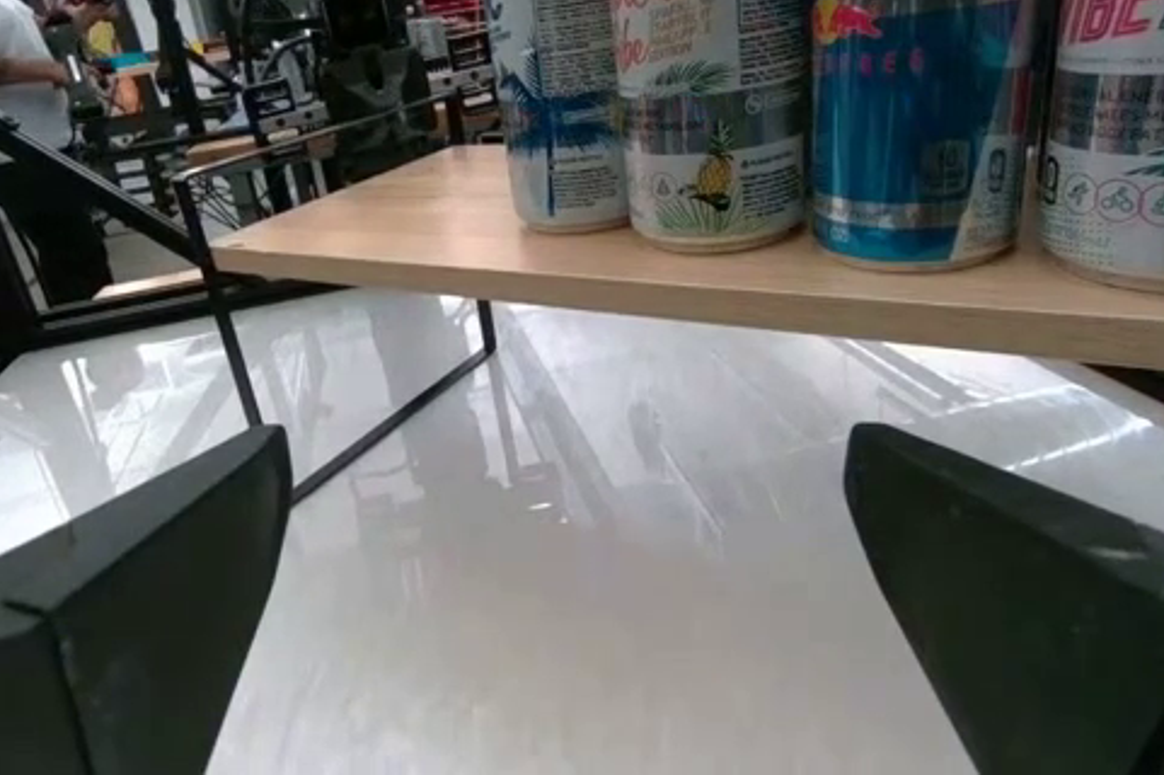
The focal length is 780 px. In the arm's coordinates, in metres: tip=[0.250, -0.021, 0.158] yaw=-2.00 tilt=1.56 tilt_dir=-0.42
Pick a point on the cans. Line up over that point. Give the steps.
Cans: at (823, 44)
Where the gripper would land: below the image
Error right in the image ≈ 0.084 m
Error up in the image ≈ 0.125 m
Image right, in the arm's axes = (cos(yaw), sin(yaw)) = (cos(-2.00), sin(-2.00)) = (-0.416, -0.909)
Image up, in the arm's axes = (-sin(yaw), cos(yaw)) = (0.909, -0.416)
Move = error right · image right + error up · image up = 0.084 · (-0.416, -0.909) + 0.125 · (0.909, -0.416) = (0.079, -0.128) m
New position = tip + move = (0.250, -0.021) + (0.079, -0.128) = (0.329, -0.149) m
Distance to move = √(0.079² + (-0.128)²) = 0.150 m
Lined up to begin with (within 0.02 m)? 0.150 ≥ 0.02, so no
